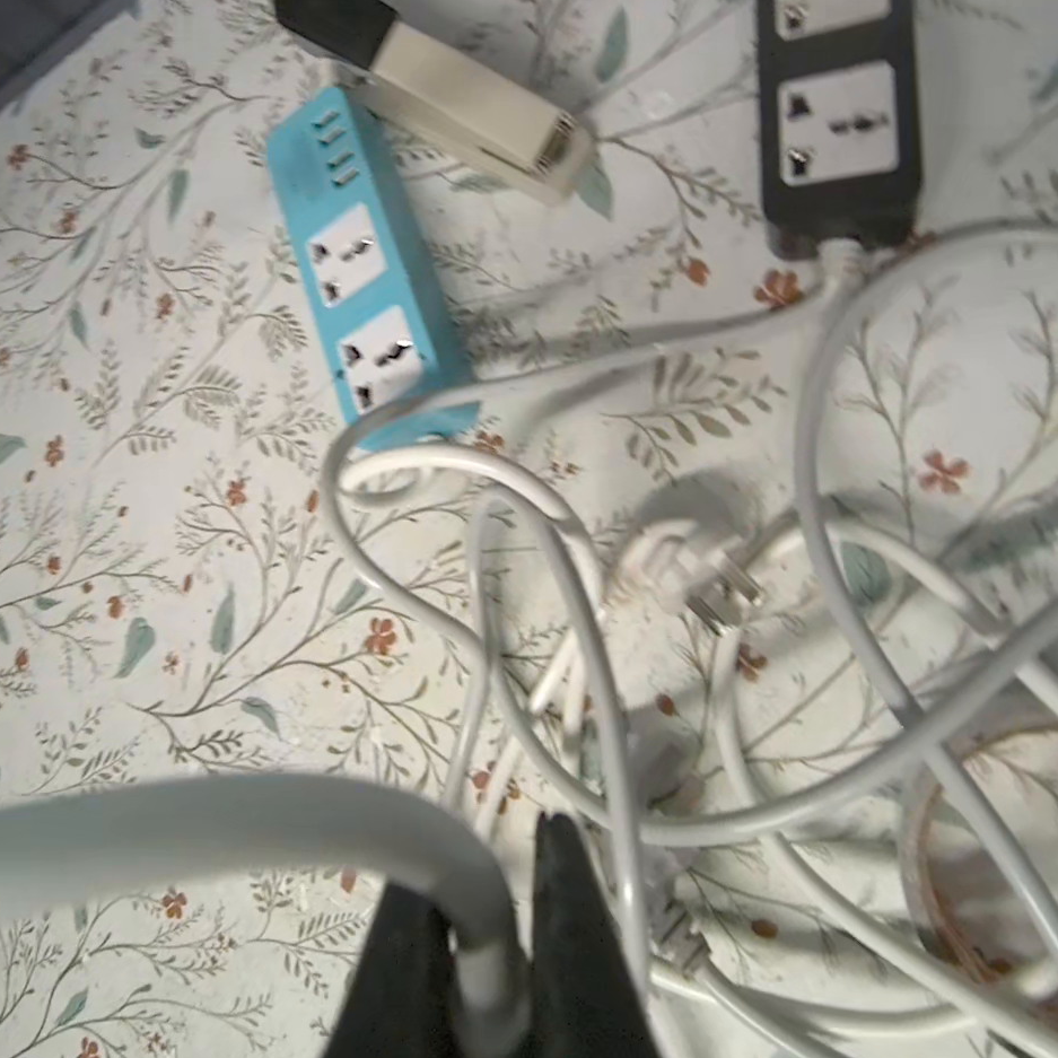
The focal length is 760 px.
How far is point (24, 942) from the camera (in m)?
0.397
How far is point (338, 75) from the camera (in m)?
0.380
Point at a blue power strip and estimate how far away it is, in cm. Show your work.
Location: (382, 320)
Edge pixels: (301, 269), (417, 227)
Span in pixels = √((417 − 301)² + (269 − 227)²) = 123 px
Real span ≈ 5.5 cm
Distance = focal length × real span / span in pixels = 760 × 5.5 / 123 = 34.0 cm
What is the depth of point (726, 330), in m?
0.282
